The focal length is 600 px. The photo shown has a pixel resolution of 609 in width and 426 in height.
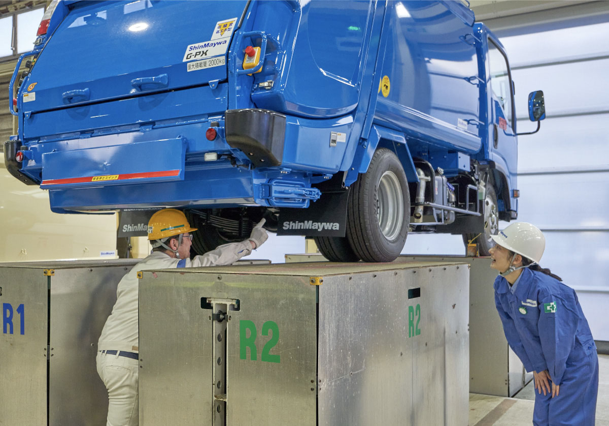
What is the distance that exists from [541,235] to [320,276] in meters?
1.92

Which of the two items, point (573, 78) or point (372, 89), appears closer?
point (372, 89)

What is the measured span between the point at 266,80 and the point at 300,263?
5.04 ft

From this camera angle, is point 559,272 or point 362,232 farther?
point 559,272

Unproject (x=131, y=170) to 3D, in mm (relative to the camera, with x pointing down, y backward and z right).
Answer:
(-239, -3359, -966)

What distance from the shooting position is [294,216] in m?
4.09

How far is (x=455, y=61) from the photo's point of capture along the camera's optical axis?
5.16m

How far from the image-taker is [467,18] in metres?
5.45

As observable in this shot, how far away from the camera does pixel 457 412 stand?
14.2 feet

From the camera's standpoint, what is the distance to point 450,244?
33.6 feet

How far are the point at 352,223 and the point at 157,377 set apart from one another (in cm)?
161

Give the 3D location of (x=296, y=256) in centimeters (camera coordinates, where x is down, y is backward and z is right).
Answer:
(52, -720, -9)

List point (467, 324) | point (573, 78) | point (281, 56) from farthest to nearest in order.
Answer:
point (573, 78) → point (467, 324) → point (281, 56)

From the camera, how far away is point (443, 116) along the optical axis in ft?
16.3

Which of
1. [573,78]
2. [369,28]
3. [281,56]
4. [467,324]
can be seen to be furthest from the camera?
[573,78]

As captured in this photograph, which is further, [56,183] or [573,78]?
[573,78]

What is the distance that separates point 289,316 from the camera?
8.80ft

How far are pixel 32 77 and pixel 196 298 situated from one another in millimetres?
2071

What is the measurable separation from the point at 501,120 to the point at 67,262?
4.53 m

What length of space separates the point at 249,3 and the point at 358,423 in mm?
2204

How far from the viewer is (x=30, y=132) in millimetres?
3945

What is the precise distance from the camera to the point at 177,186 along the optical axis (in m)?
3.52

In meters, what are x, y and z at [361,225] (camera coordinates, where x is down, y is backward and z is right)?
(0.09, -4.01, 0.38)
